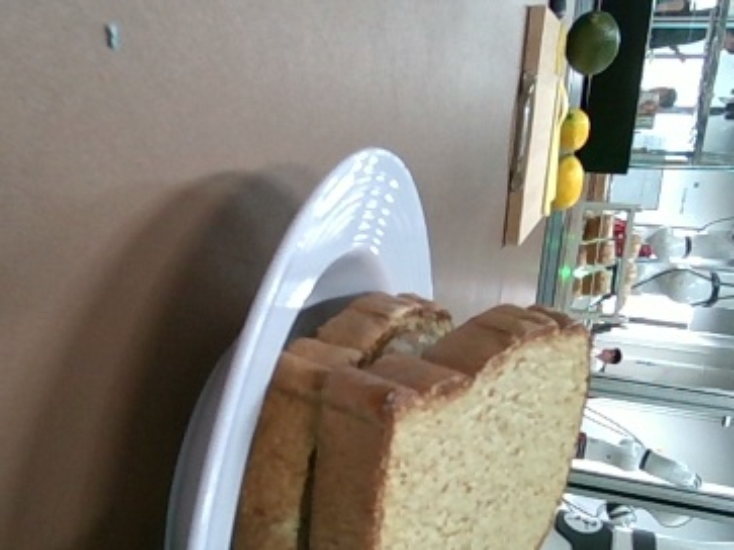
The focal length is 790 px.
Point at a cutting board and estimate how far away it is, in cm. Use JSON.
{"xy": [542, 83], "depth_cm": 82.4}
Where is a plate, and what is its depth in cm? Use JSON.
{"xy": [358, 235], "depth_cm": 22.9}
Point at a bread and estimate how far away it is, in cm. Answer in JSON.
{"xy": [443, 447], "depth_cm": 19.8}
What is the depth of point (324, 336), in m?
0.224
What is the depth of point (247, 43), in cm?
21.2
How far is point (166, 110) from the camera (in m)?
0.180
